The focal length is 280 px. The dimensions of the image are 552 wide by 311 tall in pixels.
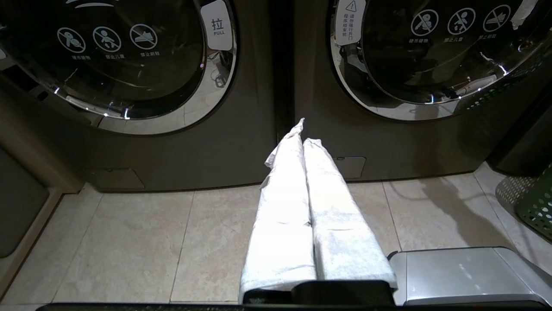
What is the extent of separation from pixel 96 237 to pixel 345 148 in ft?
2.861

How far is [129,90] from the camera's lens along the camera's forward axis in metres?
0.690

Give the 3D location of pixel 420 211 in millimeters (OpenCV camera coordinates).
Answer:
(475, 179, 930)

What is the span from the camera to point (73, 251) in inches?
35.45

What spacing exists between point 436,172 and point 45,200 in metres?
1.382

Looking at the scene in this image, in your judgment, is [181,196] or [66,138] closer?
[66,138]

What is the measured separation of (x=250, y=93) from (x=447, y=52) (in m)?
0.474

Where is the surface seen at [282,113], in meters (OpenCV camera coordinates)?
(0.012, -0.133, 0.835)

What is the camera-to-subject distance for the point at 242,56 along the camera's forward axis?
2.107 ft

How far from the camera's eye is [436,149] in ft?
2.929

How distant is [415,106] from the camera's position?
73.2cm

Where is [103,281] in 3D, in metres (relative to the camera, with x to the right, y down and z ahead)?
(-0.531, 0.375, 0.835)

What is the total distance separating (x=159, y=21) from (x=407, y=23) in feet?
1.686

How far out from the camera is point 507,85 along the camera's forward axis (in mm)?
702

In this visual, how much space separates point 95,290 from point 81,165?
38.6 centimetres

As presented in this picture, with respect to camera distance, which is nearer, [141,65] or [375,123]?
[141,65]

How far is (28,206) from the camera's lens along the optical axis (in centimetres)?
90.0

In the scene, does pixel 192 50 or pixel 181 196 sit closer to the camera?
pixel 192 50

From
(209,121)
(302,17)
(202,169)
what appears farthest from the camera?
(202,169)

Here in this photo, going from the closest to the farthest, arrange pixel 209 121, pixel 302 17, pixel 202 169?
pixel 302 17, pixel 209 121, pixel 202 169

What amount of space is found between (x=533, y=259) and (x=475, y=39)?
67.5 cm

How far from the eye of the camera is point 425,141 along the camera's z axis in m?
0.856

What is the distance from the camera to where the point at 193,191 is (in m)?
1.025
